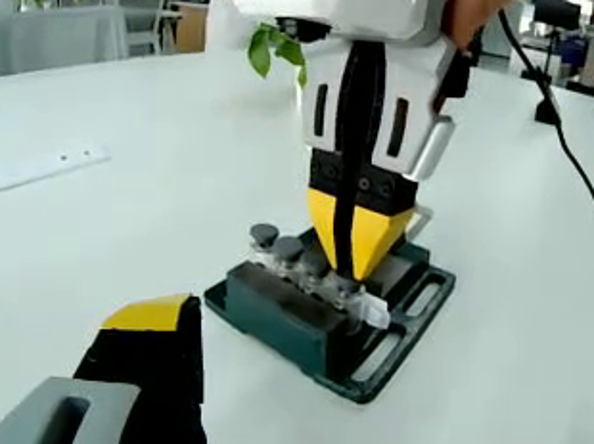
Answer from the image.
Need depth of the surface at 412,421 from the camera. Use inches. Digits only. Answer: 8.4
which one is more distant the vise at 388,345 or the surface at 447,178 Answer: surface at 447,178
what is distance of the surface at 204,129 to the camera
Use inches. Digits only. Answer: 24.2
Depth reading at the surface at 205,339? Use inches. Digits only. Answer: 10.5
